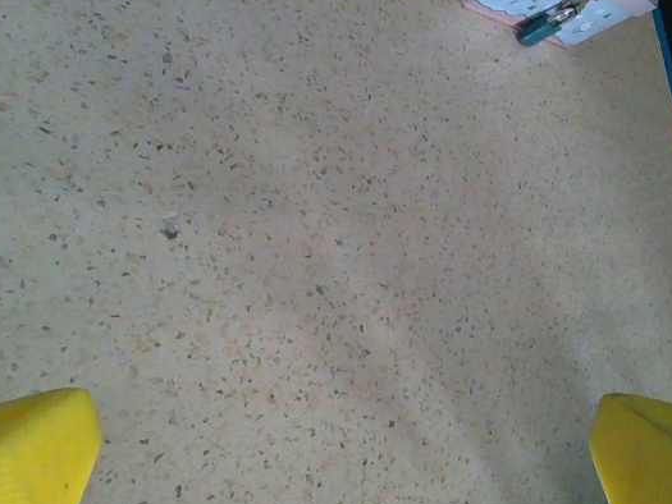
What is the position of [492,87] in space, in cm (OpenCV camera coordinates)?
(11.2, -11.8, 35.2)

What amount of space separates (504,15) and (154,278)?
1.073ft

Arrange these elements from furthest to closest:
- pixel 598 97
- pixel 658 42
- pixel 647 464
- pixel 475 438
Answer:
pixel 658 42
pixel 598 97
pixel 475 438
pixel 647 464

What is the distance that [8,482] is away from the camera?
7.1 cm

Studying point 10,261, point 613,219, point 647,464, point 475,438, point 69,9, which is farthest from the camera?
point 613,219

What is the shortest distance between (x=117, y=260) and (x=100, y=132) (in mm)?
48

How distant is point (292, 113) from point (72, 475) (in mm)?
185

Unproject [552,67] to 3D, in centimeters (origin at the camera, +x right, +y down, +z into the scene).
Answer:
(18.6, -15.9, 42.0)

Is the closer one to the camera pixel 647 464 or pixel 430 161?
pixel 647 464

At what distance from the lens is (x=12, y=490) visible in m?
0.07

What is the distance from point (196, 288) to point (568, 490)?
0.28 metres

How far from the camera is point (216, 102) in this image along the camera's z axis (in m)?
0.21

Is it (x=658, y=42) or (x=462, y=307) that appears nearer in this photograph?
(x=462, y=307)

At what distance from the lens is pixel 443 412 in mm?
264

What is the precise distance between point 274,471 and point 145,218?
11.1cm

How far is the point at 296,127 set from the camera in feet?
0.78

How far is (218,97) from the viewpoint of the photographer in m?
0.21

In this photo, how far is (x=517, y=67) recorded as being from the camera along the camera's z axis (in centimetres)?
38.2

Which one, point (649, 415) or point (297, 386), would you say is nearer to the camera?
point (649, 415)

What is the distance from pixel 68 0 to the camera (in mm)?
181

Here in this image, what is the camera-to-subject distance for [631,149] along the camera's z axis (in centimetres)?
49.7

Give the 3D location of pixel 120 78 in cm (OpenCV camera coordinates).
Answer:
(-8.3, -6.7, 18.8)

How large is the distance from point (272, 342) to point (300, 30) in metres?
0.16
